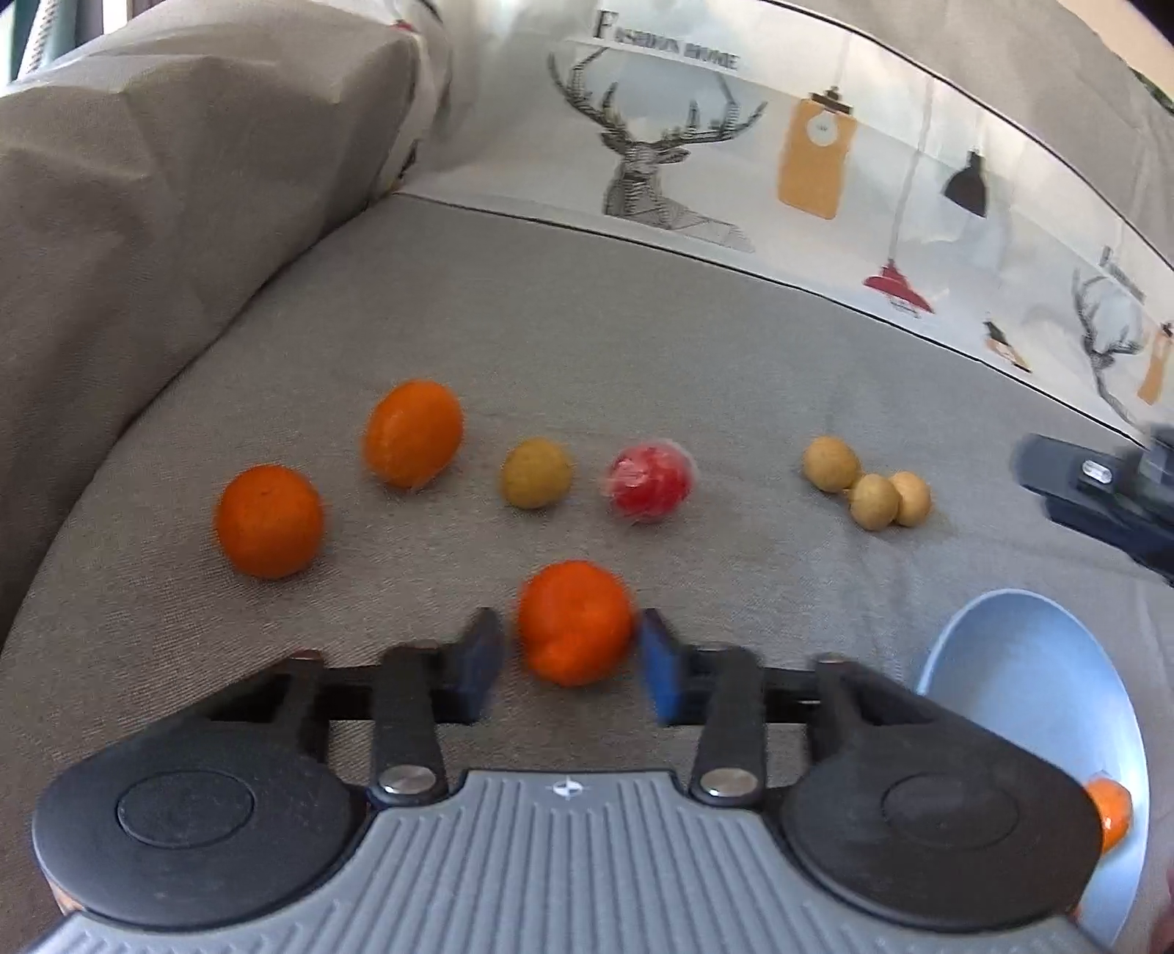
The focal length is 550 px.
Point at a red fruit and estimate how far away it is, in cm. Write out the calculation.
Pixel: (650, 481)
Edge pixels: (605, 483), (693, 479)
Size in the image = √((693 − 605)² + (483 − 479)²) = 88 px
Real size ≈ 3.4 cm
Distance = focal length × real size ÷ size in the image = 550 × 3.4 ÷ 88 = 21.2 cm
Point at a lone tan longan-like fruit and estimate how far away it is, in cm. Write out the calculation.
Pixel: (536, 474)
Edge pixels: (530, 510), (542, 437)
Size in the image = √((542 − 530)² + (510 − 437)²) = 74 px
Real size ≈ 2.7 cm
Distance = focal length × real size ÷ size in the image = 550 × 2.7 ÷ 74 = 20.1 cm
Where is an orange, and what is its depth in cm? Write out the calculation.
Pixel: (574, 621)
Edge pixels: (571, 687), (580, 561)
Size in the image = √((580 − 571)² + (687 − 561)²) = 126 px
Real size ≈ 3.8 cm
Distance = focal length × real size ÷ size in the image = 550 × 3.8 ÷ 126 = 16.6 cm
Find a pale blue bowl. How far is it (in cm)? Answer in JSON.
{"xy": [1028, 661], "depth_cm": 18.8}
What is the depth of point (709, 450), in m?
0.249
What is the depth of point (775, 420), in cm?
27.2
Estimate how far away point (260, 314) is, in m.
0.231
